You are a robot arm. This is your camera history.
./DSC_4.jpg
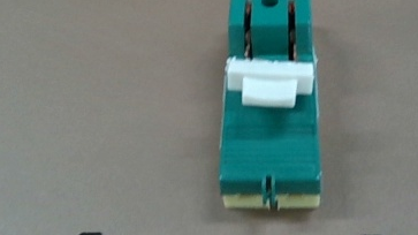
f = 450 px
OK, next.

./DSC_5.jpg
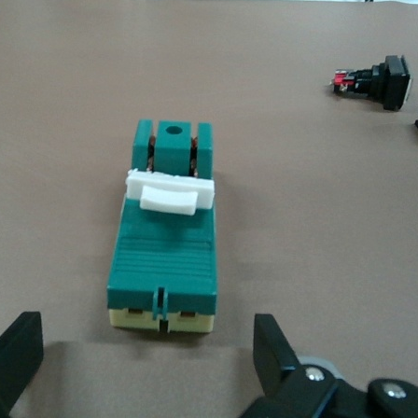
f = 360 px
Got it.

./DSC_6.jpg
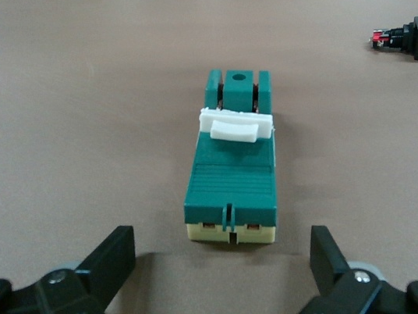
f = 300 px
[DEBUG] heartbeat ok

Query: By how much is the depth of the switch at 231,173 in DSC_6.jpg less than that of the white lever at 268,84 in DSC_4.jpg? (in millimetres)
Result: 38 millimeters
